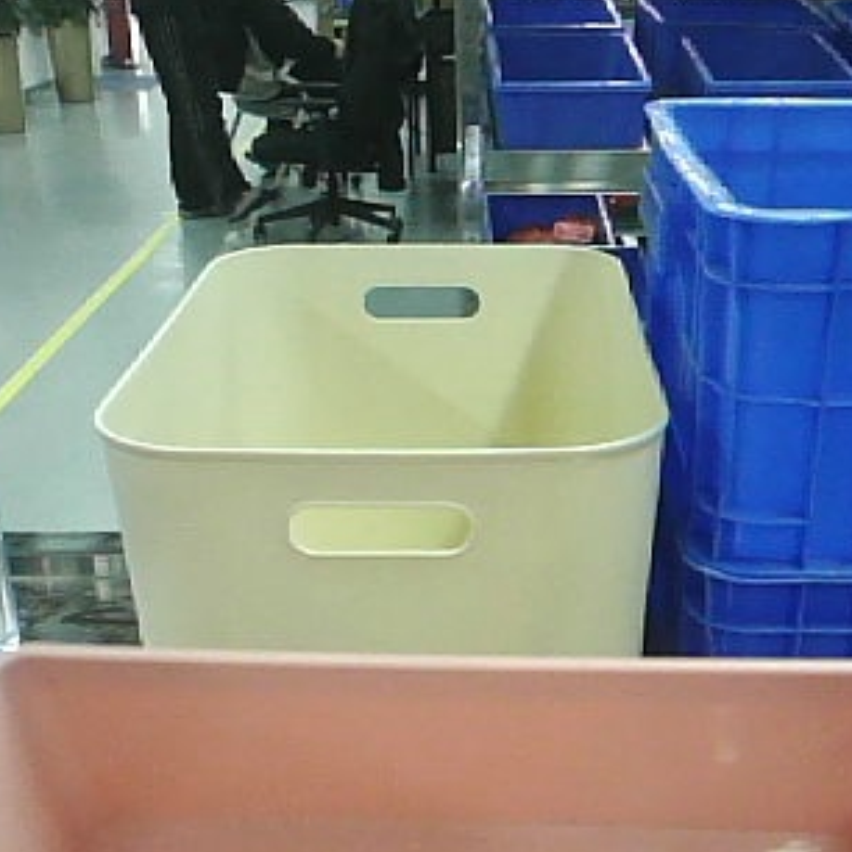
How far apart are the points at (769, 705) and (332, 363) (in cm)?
54.9
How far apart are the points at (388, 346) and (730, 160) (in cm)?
24.8
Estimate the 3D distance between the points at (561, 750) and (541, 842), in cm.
5.5
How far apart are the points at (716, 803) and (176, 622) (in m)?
0.260
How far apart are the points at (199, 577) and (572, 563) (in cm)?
16.1
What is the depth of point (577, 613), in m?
0.602
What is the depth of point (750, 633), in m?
0.629
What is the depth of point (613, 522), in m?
0.587
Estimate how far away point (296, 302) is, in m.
0.890
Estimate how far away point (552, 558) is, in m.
0.586
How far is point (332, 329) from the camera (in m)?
0.901
